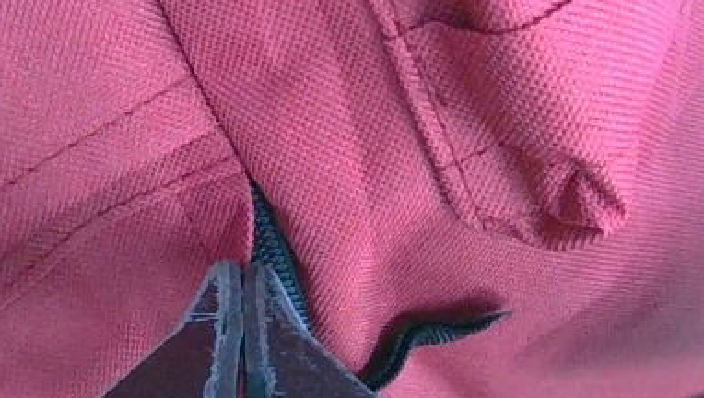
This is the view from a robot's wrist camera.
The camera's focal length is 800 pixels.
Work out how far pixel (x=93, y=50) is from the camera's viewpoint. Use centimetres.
Maybe 12.3 cm.

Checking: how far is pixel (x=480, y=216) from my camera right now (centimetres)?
The depth is 14.0 cm.

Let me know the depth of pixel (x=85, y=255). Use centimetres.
It's roughly 13.4 cm from the lens.

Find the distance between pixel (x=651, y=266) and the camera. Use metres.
It's about 0.182 m away.

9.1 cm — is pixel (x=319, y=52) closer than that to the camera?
no

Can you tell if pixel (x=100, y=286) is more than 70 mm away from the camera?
yes

